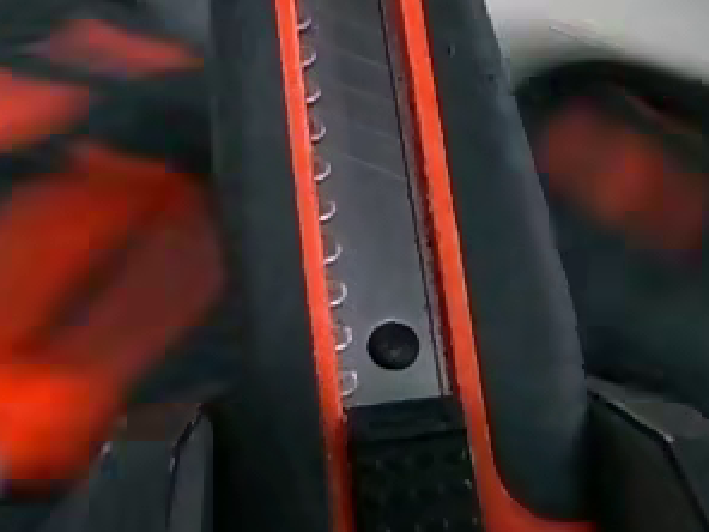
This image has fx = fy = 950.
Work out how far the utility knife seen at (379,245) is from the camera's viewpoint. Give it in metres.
0.099
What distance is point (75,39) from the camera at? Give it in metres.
0.263
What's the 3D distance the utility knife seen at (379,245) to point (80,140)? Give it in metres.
0.155
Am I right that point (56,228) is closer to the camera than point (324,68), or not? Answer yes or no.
No
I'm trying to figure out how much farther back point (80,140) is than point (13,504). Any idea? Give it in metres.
0.063
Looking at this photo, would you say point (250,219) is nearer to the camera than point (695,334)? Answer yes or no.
Yes
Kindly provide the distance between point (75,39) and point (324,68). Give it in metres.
0.174
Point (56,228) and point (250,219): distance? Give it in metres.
0.128
